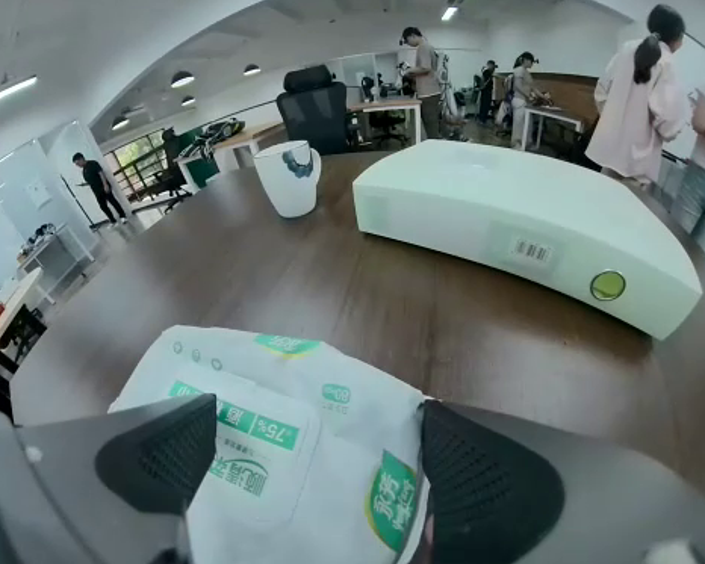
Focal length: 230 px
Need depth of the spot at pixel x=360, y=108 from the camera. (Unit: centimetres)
about 220.8 centimetres
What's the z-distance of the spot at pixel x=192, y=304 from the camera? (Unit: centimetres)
about 21.1 centimetres
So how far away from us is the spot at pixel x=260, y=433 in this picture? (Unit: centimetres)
about 9.0 centimetres
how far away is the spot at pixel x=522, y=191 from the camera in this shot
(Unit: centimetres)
about 17.8 centimetres
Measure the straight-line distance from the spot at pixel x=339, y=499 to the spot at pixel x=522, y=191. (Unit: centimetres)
about 25.3 centimetres
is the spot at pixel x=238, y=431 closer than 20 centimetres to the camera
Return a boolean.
true
